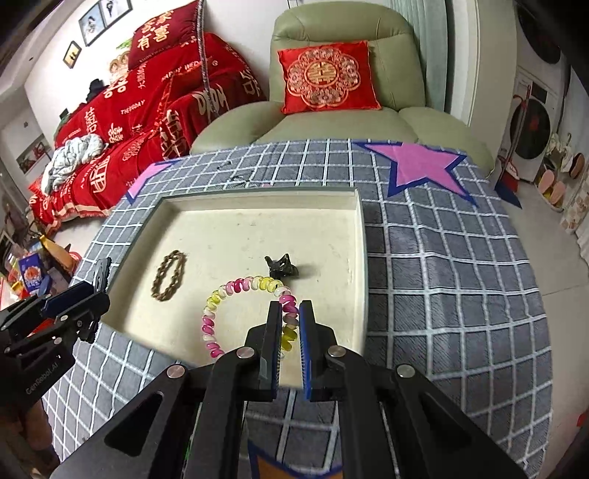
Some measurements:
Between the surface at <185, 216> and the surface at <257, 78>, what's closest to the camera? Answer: the surface at <185, 216>
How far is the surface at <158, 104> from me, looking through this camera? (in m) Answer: approx. 1.135 meters
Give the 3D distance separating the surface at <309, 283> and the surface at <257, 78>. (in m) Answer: approx. 1.640 meters
